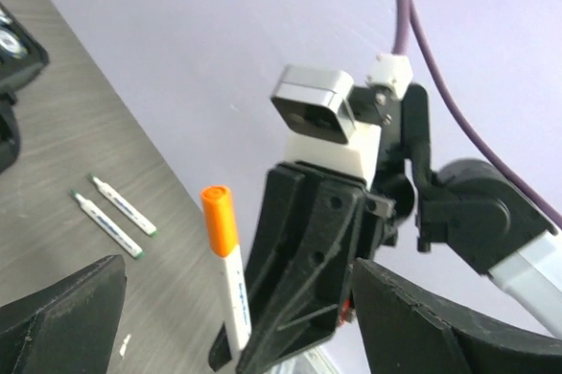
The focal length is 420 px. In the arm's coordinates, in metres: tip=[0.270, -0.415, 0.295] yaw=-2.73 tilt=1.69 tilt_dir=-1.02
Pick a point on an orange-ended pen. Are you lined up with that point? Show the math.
Orange-ended pen: at (218, 200)
Spot straight below the gripper: below the picture
Offset right in the picture ≈ -0.011 m
Offset up in the picture ≈ 0.030 m
Picture right, in the arm's axes = (cos(yaw), sin(yaw)) = (cos(-2.73), sin(-2.73)) = (-0.916, -0.400)
Picture up, in the arm's axes = (-sin(yaw), cos(yaw)) = (0.400, -0.916)
Move = offset right × picture right + offset up × picture up = -0.011 × (-0.916, -0.400) + 0.030 × (0.400, -0.916) = (0.022, -0.023) m
Goal = tip + move = (0.270, -0.415) + (0.022, -0.023) = (0.292, -0.438) m
Distance to move = √(0.022² + (-0.023)²) = 0.032 m
Lined up (within 0.02 m)? 0.032 ≥ 0.02, so no
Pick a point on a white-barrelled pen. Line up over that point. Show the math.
White-barrelled pen: at (90, 209)
Spot straight below the gripper: below the picture
Offset right in the picture ≈ 0.028 m
Offset up in the picture ≈ 0.267 m
Picture right, in the arm's axes = (cos(yaw), sin(yaw)) = (cos(-2.73), sin(-2.73)) = (-0.916, -0.400)
Picture up, in the arm's axes = (-sin(yaw), cos(yaw)) = (0.400, -0.916)
Move = offset right × picture right + offset up × picture up = 0.028 × (-0.916, -0.400) + 0.267 × (0.400, -0.916) = (0.081, -0.256) m
Goal = tip + move = (0.270, -0.415) + (0.081, -0.256) = (0.351, -0.671) m
Distance to move = √(0.081² + (-0.256)²) = 0.269 m
Already lined up (within 0.02 m)? 0.269 ≥ 0.02, so no
